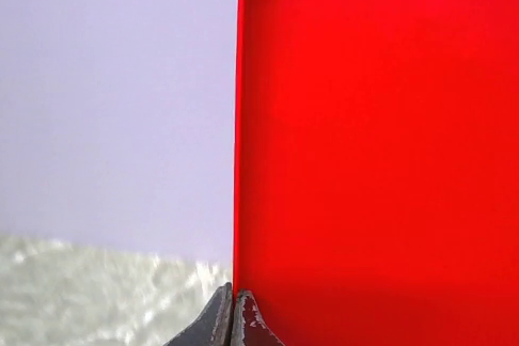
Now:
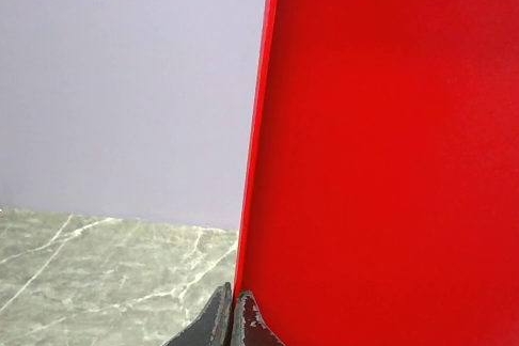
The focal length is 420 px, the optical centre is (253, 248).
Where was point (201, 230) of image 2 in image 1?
[157, 260]
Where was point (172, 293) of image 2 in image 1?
[118, 334]
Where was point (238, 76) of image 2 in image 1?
[198, 112]
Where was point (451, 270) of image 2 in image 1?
out of view
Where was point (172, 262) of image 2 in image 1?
[122, 297]
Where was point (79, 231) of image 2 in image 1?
[22, 257]
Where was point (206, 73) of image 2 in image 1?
[162, 106]
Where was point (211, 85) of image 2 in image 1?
[168, 119]
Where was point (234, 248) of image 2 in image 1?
[191, 282]
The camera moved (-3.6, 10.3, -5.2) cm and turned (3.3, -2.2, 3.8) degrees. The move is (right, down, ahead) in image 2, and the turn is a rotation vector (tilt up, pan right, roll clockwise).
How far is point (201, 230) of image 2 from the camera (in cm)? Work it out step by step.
Match in image 1: (157, 260)
Lens distortion: small
Without the rotation = (157, 260) rotated by (-3.3, 2.2, -3.8) degrees = (175, 290)
Disparity in y = 290 − 230 = 60 px
Pixels from centre = 290 − 248 = 42 px
Depth = (focal length × move down − pixels from centre × move ahead) / disparity = (420 × 10.3 − 42 × (-5.2)) / 60 = (4326 − (-218.4)) / 60 = 4544.4 / 60 = 75.7 cm
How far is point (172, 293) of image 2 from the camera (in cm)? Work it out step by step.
Match in image 1: (118, 334)
Lens distortion: small
Without the rotation = (118, 334) rotated by (-3.3, 2.2, -3.8) degrees = (141, 367)
Disparity in y = 367 − 293 = 74 px
Pixels from centre = 367 − 248 = 119 px
Depth = (focal length × move down − pixels from centre × move ahead) / disparity = (420 × 10.3 − 119 × (-5.2)) / 74 = (4326 − (-618.8)) / 74 = 4944.8 / 74 = 66.8 cm
